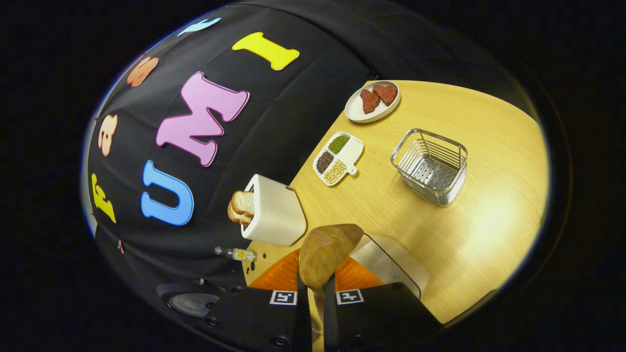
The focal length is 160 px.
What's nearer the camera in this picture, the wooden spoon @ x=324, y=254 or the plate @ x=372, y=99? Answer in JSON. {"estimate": "wooden spoon"}
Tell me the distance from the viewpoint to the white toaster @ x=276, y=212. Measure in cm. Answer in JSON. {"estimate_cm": 37.4}
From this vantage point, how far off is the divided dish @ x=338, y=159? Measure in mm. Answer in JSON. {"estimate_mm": 435}
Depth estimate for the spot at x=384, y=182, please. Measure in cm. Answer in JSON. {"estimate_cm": 30.8}
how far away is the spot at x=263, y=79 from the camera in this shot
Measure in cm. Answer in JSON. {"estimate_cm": 49.6}
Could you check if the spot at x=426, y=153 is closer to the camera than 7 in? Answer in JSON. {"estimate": false}
